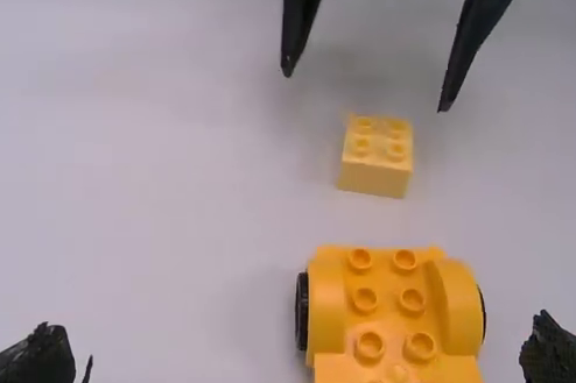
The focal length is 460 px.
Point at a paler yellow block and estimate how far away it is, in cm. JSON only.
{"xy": [377, 153], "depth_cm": 21.1}
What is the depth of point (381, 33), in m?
0.333
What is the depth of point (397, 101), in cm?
27.4
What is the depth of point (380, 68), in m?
0.299
